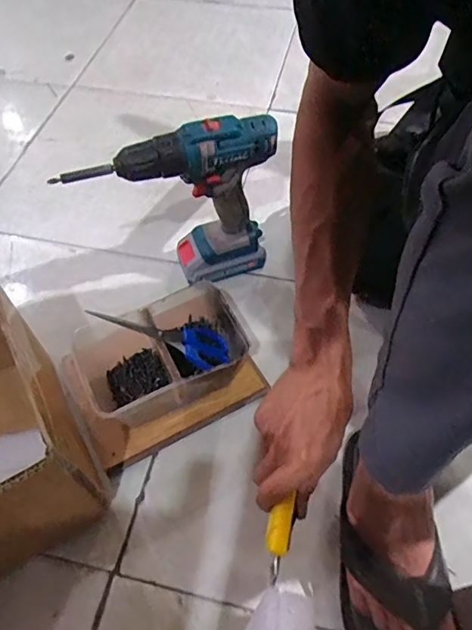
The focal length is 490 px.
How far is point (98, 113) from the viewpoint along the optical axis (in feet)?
2.97

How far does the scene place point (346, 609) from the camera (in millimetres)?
444

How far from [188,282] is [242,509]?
12.39 inches

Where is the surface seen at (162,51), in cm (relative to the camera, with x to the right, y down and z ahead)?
(-15.2, -54.3, 100.5)

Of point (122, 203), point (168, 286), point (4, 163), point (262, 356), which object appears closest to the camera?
point (262, 356)

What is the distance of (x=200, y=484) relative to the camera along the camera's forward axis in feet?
1.71

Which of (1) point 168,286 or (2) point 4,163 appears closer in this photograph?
(1) point 168,286

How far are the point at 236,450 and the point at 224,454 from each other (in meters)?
0.01

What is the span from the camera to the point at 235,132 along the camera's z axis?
20.93 inches

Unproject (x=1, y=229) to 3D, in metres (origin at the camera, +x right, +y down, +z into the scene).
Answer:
(-0.358, -0.130, 0.747)

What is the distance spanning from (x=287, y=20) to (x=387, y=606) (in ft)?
3.60

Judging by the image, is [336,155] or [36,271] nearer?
[336,155]

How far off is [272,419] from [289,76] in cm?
78.9

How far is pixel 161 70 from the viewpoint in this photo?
3.196 feet

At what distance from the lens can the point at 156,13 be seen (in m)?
1.08

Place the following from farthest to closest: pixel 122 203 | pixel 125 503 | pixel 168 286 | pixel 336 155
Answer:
pixel 122 203 → pixel 168 286 → pixel 125 503 → pixel 336 155

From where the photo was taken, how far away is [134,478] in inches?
20.95

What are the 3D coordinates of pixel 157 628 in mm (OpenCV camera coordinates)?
(-73, 290, 452)

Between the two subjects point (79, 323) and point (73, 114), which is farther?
point (73, 114)

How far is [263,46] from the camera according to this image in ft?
3.39

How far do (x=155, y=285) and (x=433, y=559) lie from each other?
47.0cm

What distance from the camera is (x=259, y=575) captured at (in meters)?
0.47

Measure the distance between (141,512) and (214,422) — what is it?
12.2 centimetres
